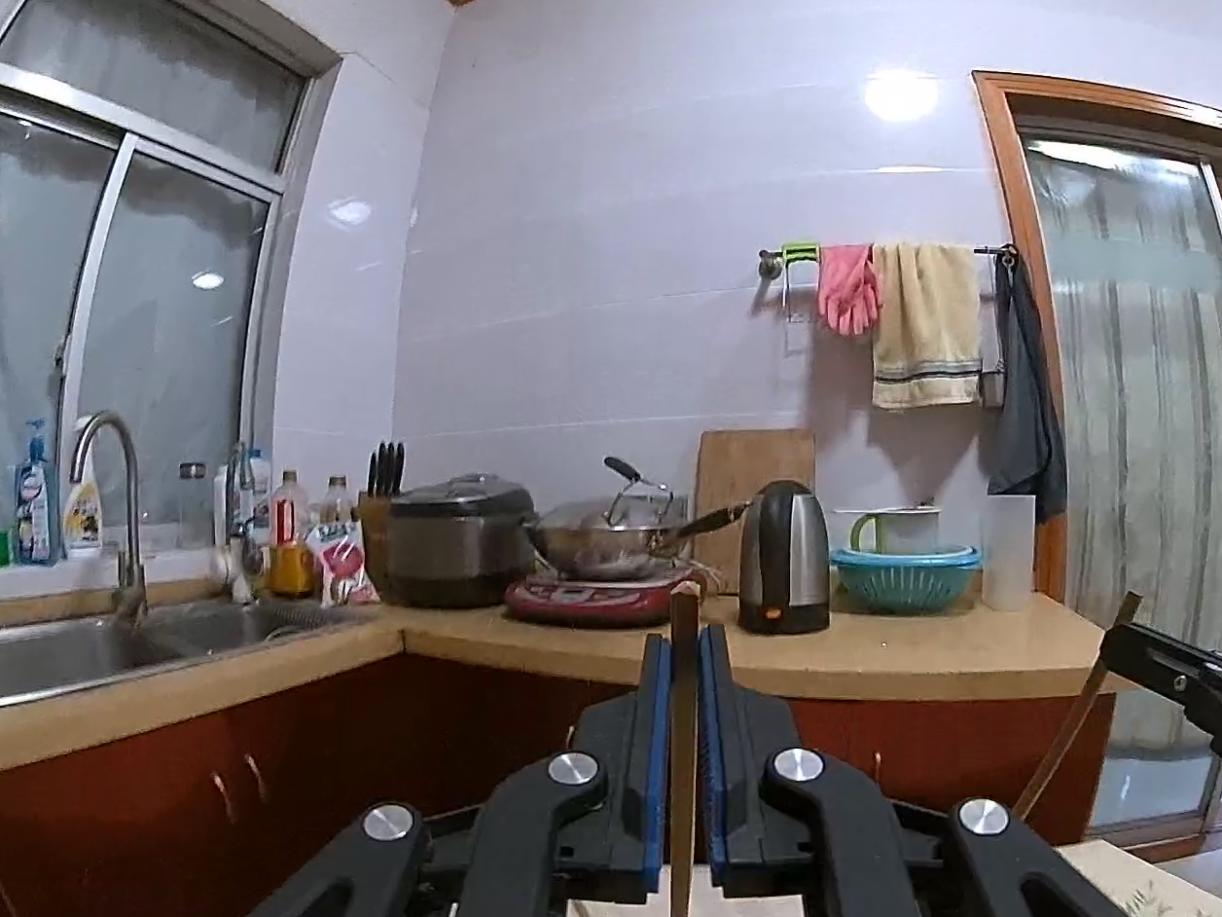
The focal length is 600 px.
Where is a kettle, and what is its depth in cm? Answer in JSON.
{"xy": [783, 572], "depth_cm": 88.0}
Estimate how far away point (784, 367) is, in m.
1.294
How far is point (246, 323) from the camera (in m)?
1.222
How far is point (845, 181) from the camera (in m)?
1.239
